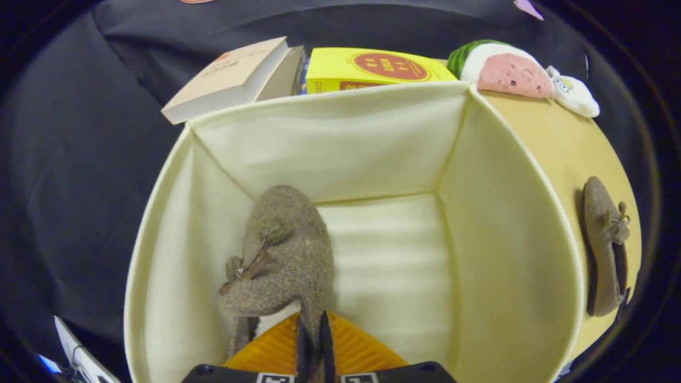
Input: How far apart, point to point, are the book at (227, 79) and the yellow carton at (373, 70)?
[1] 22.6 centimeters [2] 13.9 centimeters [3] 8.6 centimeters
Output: 1
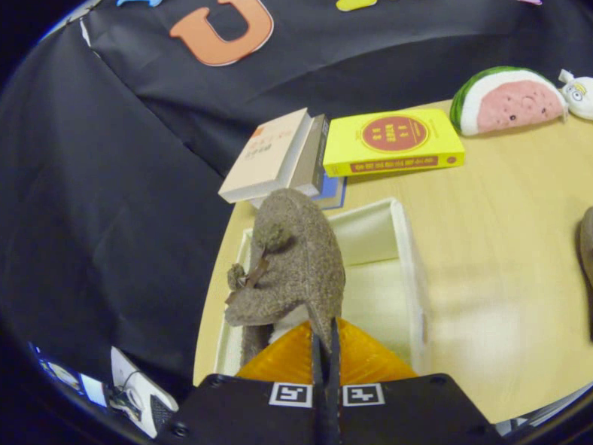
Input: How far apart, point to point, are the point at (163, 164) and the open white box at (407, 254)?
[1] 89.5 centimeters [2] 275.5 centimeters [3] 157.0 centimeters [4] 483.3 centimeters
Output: 1
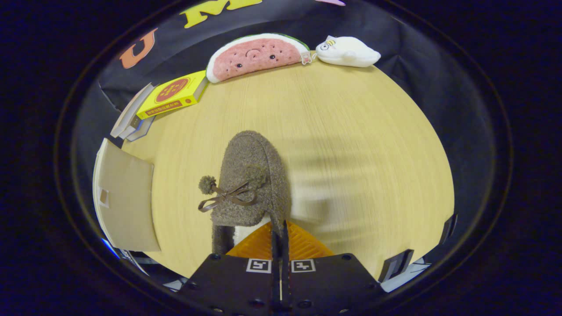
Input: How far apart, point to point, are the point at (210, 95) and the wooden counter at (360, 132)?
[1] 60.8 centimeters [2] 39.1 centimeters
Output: 2
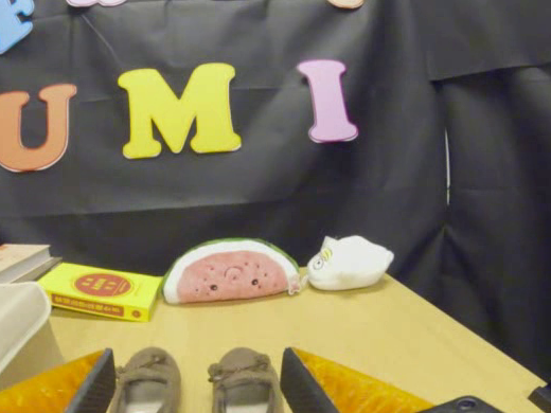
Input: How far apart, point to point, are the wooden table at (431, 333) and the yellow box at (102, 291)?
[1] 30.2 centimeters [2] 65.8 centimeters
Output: 2
